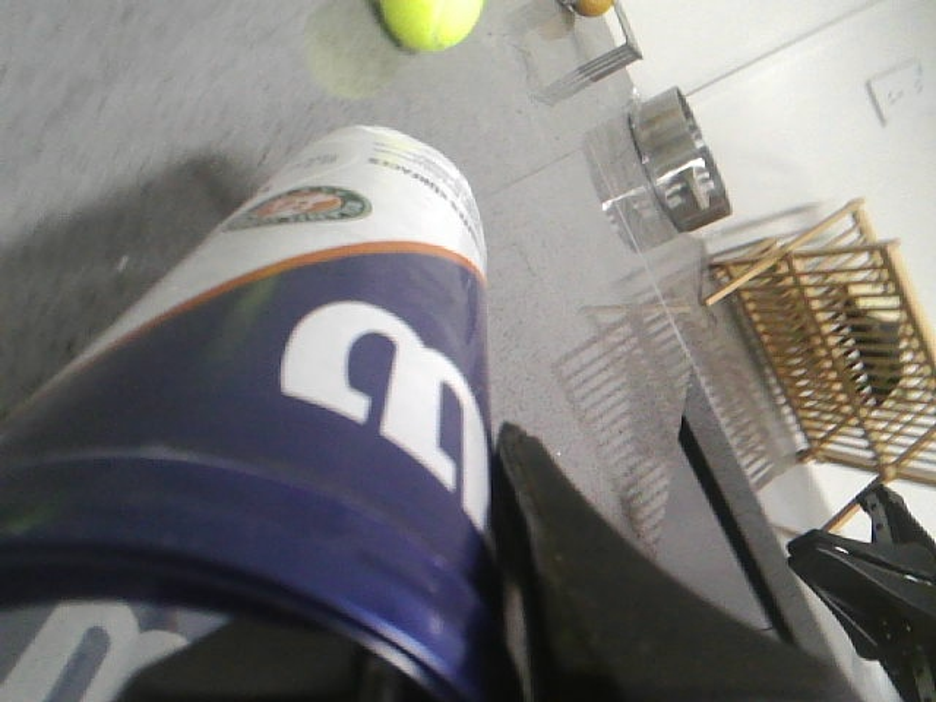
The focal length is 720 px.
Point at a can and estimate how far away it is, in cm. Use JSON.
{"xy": [265, 446], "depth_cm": 8.2}
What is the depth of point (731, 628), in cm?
6.9
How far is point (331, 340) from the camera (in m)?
0.10
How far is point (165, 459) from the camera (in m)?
0.08
